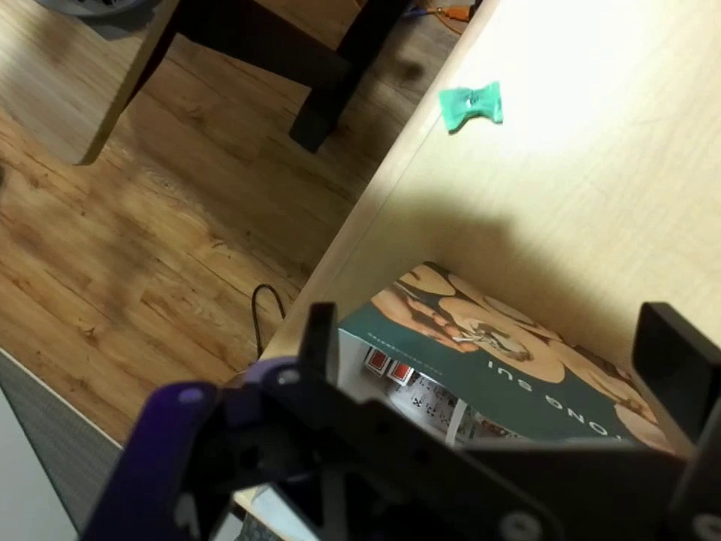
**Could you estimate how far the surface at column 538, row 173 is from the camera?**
The camera is 474 mm from the surface at column 538, row 173.

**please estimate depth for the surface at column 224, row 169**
Roughly 1420 mm.

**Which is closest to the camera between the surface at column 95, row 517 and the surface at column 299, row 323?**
The surface at column 95, row 517 is nearer the lens.

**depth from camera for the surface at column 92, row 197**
Depth: 1552 mm.

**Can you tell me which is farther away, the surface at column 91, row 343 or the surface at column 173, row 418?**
I'd go with the surface at column 91, row 343.

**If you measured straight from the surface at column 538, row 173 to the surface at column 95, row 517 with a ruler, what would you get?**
Estimated: 454 mm.

